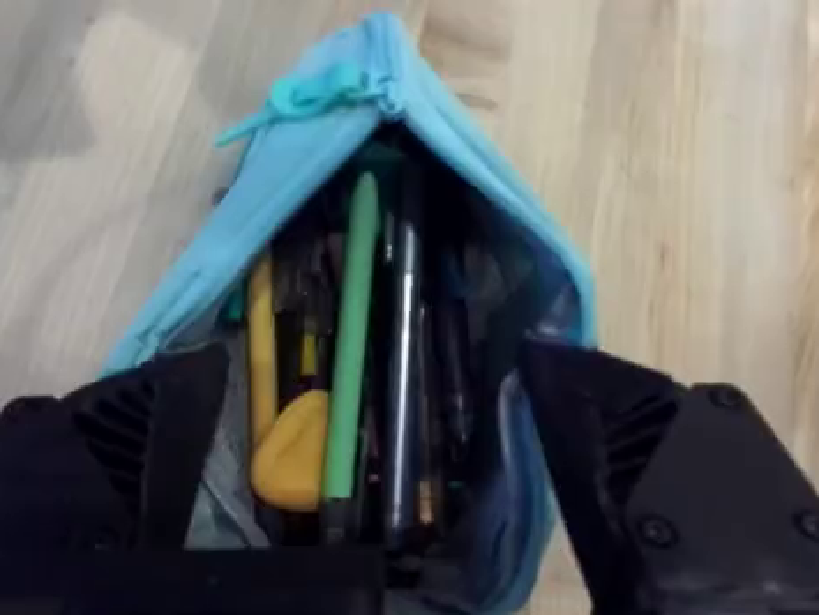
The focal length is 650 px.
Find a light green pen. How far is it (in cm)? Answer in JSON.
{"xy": [360, 265], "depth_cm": 22.4}
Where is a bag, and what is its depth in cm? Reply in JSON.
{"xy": [330, 106], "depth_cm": 21.1}
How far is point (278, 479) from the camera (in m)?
0.216
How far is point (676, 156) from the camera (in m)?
0.338
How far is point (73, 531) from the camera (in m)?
0.118
